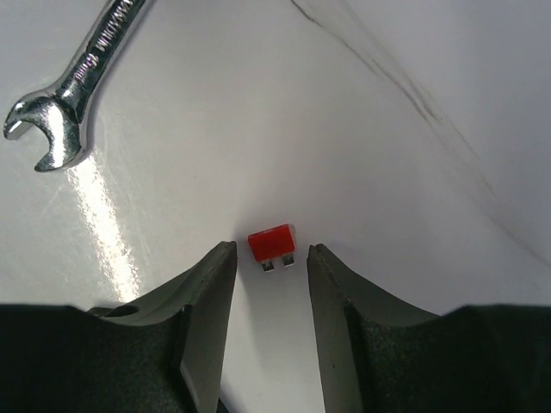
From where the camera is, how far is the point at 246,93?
144mm

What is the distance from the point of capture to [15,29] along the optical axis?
0.138m

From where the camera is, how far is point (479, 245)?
15.6cm

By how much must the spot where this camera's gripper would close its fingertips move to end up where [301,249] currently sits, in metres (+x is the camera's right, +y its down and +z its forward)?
(0.017, 0.001, 0.007)

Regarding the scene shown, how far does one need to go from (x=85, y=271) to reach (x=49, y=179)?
44mm

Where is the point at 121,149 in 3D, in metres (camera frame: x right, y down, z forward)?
(-0.068, -0.026, 0.147)

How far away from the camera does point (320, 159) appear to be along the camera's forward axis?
0.149 metres

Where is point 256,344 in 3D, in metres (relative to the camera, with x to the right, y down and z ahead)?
(-0.011, 0.066, 0.163)

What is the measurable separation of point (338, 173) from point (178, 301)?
0.308ft

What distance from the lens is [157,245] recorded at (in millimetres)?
154

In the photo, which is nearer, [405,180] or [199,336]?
[199,336]

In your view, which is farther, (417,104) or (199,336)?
(417,104)

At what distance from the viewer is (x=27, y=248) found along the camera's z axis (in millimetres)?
154

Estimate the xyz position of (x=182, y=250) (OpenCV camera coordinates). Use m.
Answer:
(-0.044, 0.019, 0.155)

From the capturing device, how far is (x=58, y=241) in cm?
15.3

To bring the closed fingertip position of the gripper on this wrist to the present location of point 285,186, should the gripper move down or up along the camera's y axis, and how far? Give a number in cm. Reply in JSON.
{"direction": "up", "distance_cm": 2.8}

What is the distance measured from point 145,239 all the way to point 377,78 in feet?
0.409

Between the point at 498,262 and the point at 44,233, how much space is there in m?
0.211

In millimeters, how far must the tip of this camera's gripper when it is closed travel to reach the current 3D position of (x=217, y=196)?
32

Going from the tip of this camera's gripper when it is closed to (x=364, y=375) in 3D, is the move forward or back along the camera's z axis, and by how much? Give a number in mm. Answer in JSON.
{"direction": "back", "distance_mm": 89}

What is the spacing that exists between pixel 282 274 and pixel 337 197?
0.142 ft

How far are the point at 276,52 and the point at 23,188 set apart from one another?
12.6 cm

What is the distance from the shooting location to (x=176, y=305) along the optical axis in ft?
0.253

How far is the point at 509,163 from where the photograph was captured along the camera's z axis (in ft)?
0.491
